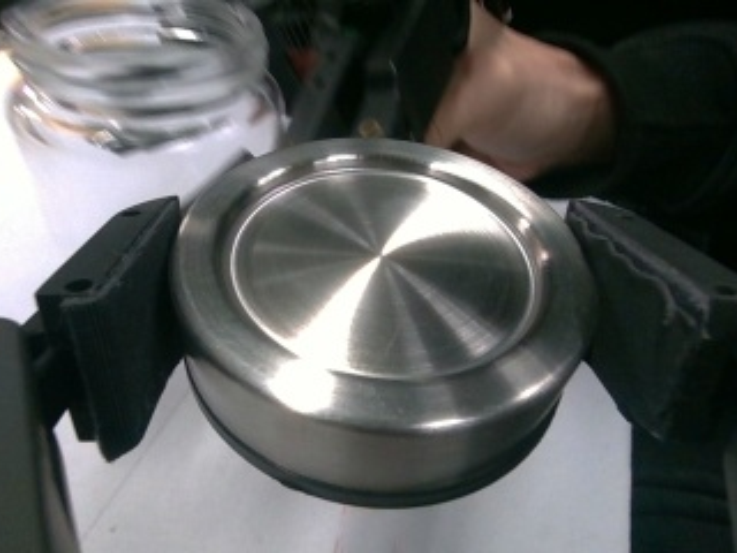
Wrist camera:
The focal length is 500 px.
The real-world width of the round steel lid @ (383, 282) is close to 6.8 cm.
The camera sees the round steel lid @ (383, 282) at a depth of 9.1 cm.
